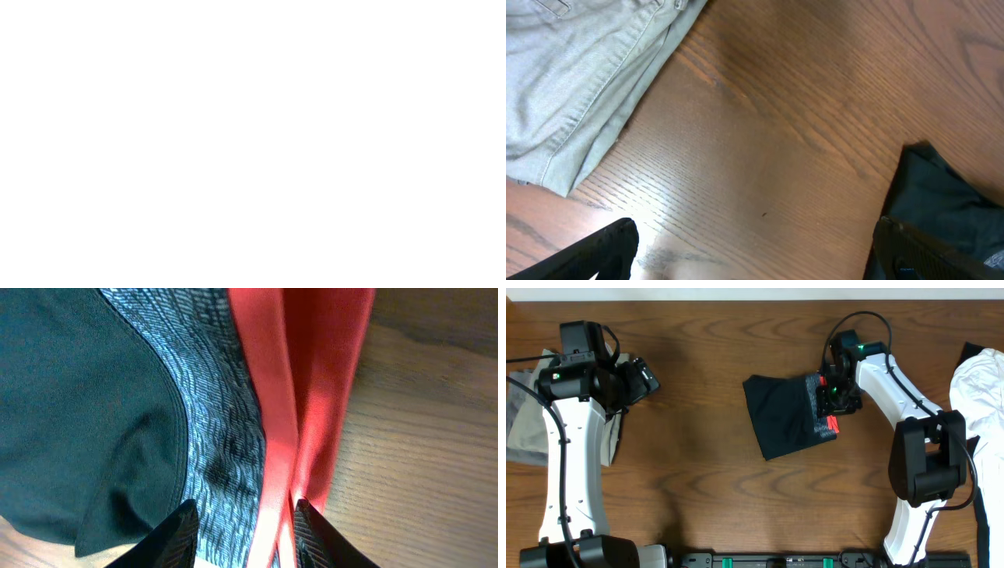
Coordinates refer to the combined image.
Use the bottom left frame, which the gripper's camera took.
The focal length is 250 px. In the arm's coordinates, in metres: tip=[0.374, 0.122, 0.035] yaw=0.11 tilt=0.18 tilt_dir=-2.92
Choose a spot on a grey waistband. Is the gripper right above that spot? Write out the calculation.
Grey waistband: at (226, 421)
Going straight down, the gripper lands at: (259, 465)
Gap right in the image ≈ -0.019 m
Gap up in the image ≈ 0.020 m
Image right, in the arm's axes = (cos(yaw), sin(yaw)) = (cos(0.11), sin(0.11)) = (0.994, 0.110)
Image up, in the arm's axes = (-sin(yaw), cos(yaw)) = (-0.110, 0.994)
Move = gap right · image right + gap up · image up = -0.019 · (0.994, 0.110) + 0.020 · (-0.110, 0.994) = (-0.021, 0.018) m
New position = tip + move = (0.374, 0.122) + (-0.021, 0.018) = (0.353, 0.140) m
Length of the move = √((-0.021)² + 0.018²) = 0.028 m
Lined up (within 0.02 m)? 0.028 ≥ 0.02, so no
